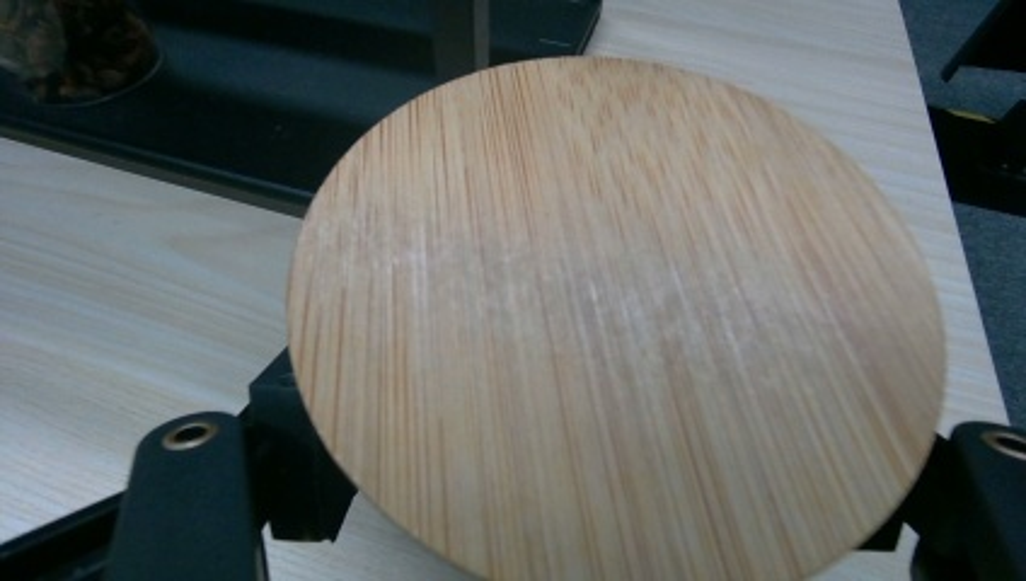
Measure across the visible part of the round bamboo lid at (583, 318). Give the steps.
Real size ≈ 8.3 cm
Edges: (289, 318), (940, 318)
Size in the image = 940 - 289 = 651 px
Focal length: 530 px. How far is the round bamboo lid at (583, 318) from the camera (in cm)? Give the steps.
Distance = focal length · real size / size in the image = 530 · 8.3 / 651 = 6.8 cm
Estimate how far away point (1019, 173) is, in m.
1.19
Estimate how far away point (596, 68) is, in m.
0.09
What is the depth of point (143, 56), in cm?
23.8
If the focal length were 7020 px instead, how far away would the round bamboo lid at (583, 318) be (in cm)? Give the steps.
Distance = focal length · real size / size in the image = 7020 · 8.3 / 651 = 89.5 cm
